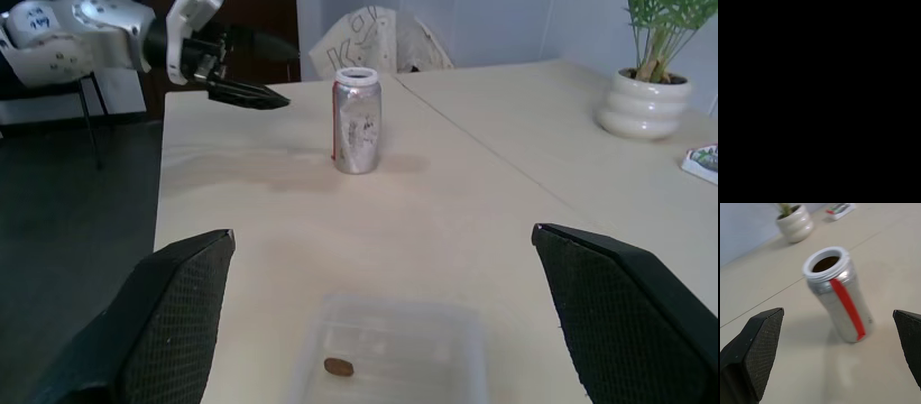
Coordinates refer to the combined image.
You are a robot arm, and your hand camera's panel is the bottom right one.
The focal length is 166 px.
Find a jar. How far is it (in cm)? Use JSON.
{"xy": [838, 299], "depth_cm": 15.9}
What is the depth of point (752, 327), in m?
0.069
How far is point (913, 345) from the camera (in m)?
0.079
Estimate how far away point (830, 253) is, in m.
0.173
